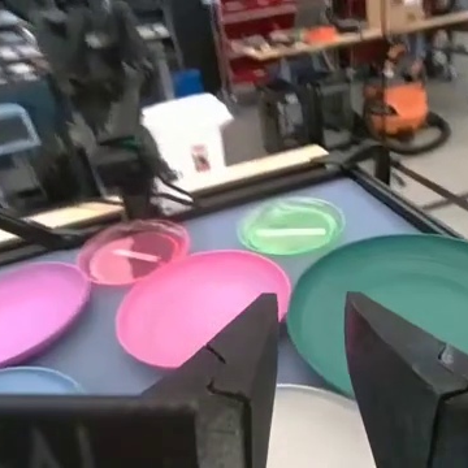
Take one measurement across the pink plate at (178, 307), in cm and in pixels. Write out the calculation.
Actual size ~ 19.1 cm
Edge pixels: (118, 341), (278, 268)
Apparent size = sqrt((278 - 118)**2 + (341 - 268)**2) = 176 px
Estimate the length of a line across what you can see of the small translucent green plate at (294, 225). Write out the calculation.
Actual size ~ 15.1 cm
Edge pixels: (238, 226), (343, 226)
Apparent size = 343 - 238 = 105 px
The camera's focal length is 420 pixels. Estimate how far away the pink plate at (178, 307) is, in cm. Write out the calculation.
Distance = focal length * actual size / apparent size = 420 * 19.1 / 176 = 45.6 cm
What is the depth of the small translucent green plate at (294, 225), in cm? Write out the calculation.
Distance = focal length * actual size / apparent size = 420 * 15.1 / 105 = 60.4 cm
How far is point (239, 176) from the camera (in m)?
0.770
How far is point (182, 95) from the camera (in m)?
3.349
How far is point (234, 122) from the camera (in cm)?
371.9
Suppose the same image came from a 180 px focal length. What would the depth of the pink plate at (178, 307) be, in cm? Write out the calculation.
Distance = focal length * actual size / apparent size = 180 * 19.1 / 176 = 19.5 cm
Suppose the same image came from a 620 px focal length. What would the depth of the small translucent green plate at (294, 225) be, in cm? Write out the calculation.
Distance = focal length * actual size / apparent size = 620 * 15.1 / 105 = 89.2 cm
